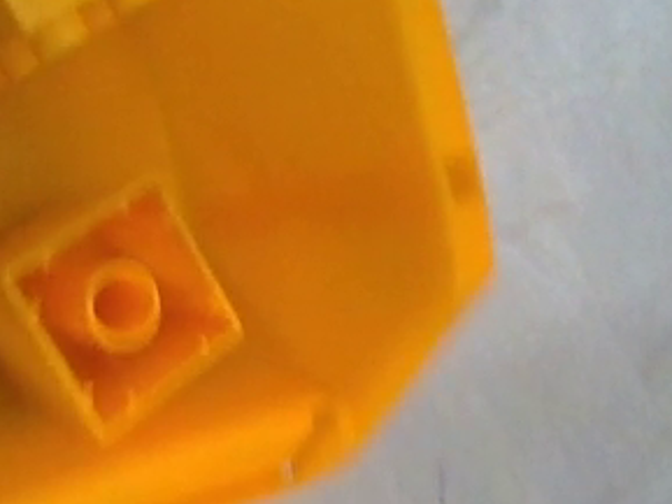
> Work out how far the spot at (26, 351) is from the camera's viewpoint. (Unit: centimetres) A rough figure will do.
14 centimetres.
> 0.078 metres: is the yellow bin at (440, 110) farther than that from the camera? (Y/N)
Y.
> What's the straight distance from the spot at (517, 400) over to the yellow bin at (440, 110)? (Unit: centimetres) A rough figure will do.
14 centimetres.
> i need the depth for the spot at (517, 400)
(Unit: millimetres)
261 millimetres.
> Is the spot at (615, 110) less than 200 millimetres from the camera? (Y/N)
N.
